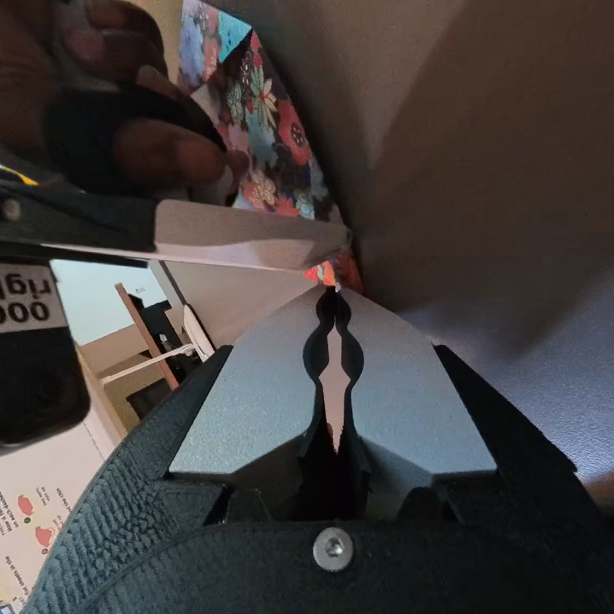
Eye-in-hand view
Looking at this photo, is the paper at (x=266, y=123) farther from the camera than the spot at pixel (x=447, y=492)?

yes

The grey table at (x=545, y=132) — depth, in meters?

0.062 m

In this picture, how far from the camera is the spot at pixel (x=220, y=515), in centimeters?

5.9 cm

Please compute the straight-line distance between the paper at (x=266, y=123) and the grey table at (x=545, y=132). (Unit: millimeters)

95 mm

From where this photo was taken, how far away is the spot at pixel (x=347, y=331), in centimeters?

9.9 cm

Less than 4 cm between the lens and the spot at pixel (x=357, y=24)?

no

